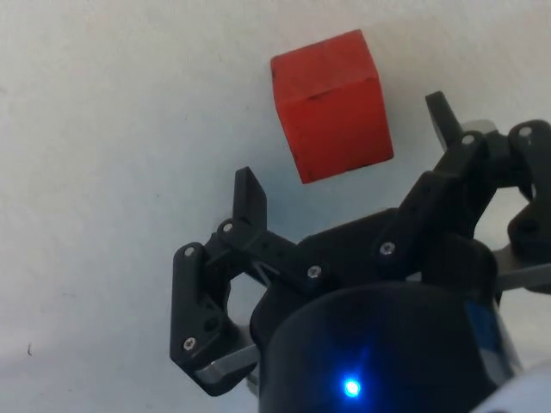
[request] Let me know whether the cube exceeds 8 cm in width. Format: JSON
[reply] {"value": false}
[request] Measure longest side of the cube. [cm] Format: JSON
[reply] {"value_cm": 6.8}
